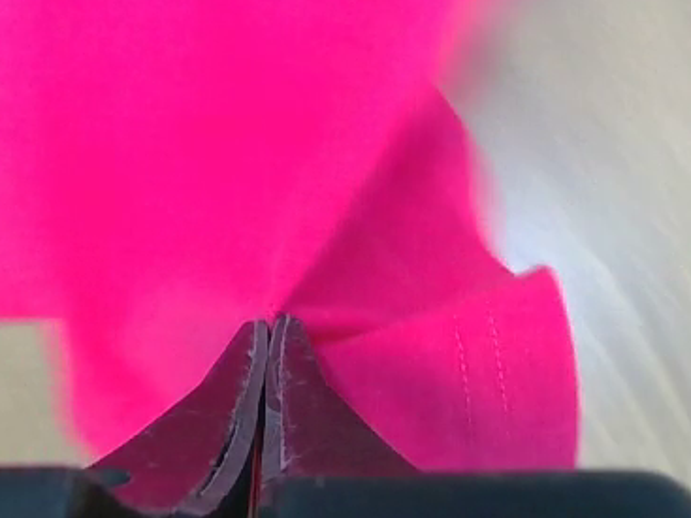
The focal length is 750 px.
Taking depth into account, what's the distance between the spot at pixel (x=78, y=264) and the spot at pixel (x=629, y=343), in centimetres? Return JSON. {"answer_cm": 22.0}
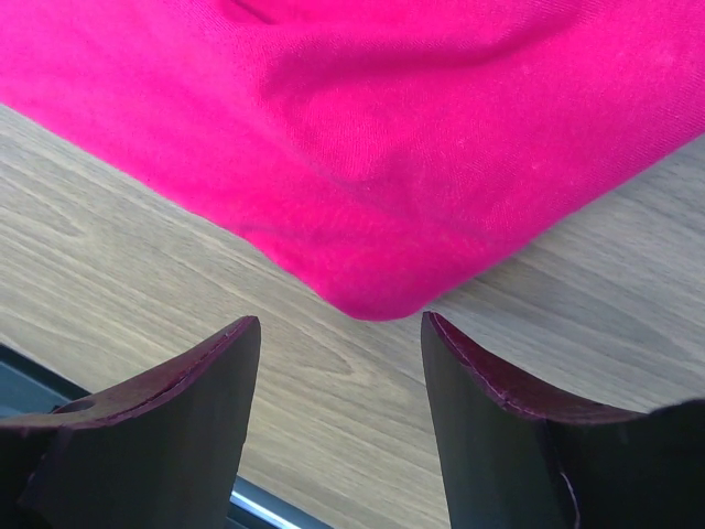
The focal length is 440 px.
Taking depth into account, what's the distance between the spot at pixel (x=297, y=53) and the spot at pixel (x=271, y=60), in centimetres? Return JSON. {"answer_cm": 0.9}
